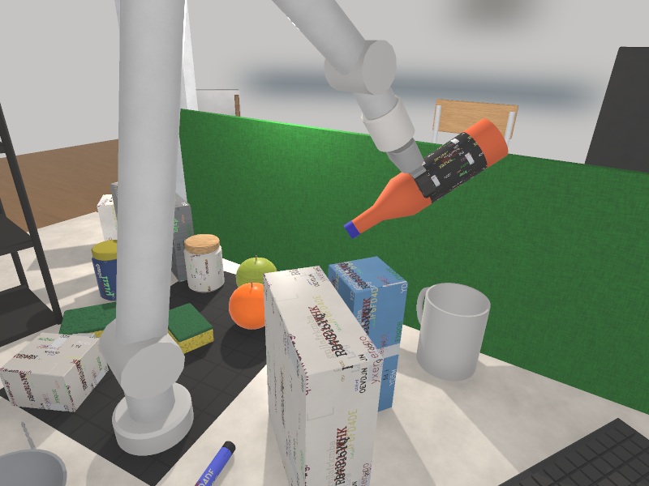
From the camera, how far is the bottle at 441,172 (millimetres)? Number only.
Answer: 691
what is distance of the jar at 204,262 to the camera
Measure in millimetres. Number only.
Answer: 777
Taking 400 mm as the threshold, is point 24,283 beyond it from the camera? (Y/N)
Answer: Y
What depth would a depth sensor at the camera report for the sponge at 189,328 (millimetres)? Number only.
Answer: 657
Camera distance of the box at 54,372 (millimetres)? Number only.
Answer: 520
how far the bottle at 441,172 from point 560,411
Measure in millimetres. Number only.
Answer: 392
